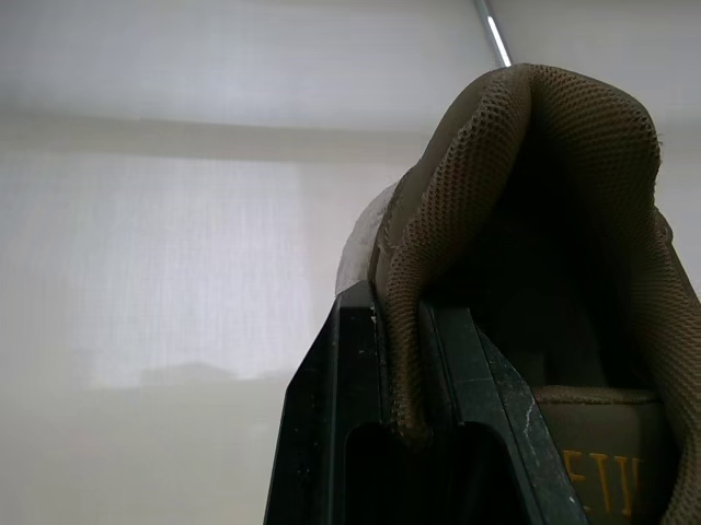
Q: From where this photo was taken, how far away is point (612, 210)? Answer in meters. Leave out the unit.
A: 0.08
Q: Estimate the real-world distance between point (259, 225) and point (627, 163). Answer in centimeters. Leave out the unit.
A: 57
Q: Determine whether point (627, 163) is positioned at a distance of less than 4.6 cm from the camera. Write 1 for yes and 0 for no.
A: 0
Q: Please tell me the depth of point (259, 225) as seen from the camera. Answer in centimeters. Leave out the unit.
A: 62
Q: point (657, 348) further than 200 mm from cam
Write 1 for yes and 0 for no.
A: 0
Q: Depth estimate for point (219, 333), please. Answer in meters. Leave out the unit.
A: 0.54
